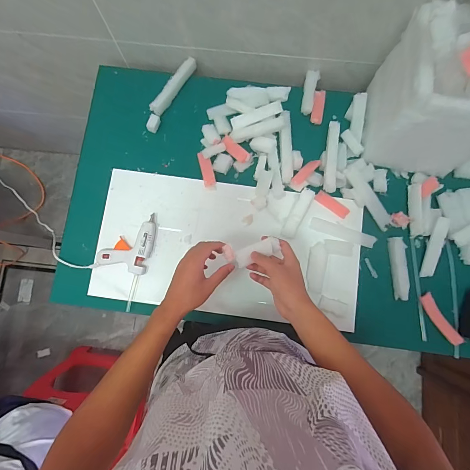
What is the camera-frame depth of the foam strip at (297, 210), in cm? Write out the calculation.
Edge pixels: (309, 189), (284, 238)
True size across the line of sight ≈ 12.5 cm
Size in the image = √((309 - 284)² + (238 - 189)²) = 55 px
Focal length ≈ 300 px
Depth = focal length · true size / size in the image = 300 · 12.5 / 55 = 68.2 cm
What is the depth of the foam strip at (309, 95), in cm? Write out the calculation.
Edge pixels: (314, 70), (304, 115)
True size across the line of sight ≈ 11.3 cm
Size in the image = √((314 - 304)² + (115 - 70)²) = 46 px
Depth = focal length · true size / size in the image = 300 · 11.3 / 46 = 73.7 cm
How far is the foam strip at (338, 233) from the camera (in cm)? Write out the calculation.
Edge pixels: (310, 221), (375, 243)
True size across the line of sight ≈ 15.7 cm
Size in the image = √((375 - 310)² + (243 - 221)²) = 69 px
Depth = focal length · true size / size in the image = 300 · 15.7 / 69 = 68.3 cm
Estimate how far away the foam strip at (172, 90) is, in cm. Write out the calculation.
Edge pixels: (195, 59), (153, 113)
True size across the line of sight ≈ 16.9 cm
Size in the image = √((195 - 153)² + (113 - 59)²) = 68 px
Depth = focal length · true size / size in the image = 300 · 16.9 / 68 = 74.6 cm
